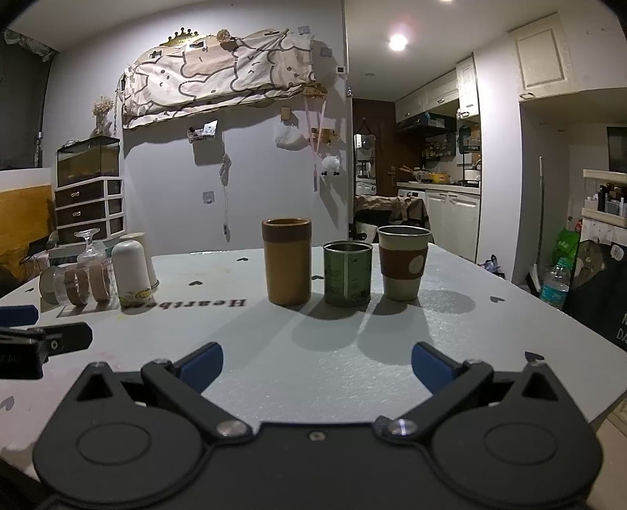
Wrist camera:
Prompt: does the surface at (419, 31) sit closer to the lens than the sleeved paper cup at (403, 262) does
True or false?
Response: false

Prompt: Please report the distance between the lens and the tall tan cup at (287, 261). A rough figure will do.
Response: about 41 cm

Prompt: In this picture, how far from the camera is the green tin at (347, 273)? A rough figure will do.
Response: about 40 cm

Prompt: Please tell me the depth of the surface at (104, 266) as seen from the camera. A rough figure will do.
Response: about 41 cm

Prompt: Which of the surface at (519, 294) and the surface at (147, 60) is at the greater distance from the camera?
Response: the surface at (147, 60)

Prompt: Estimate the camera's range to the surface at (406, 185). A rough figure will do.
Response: about 310 cm

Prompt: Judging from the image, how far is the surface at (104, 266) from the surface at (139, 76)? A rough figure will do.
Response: about 124 cm

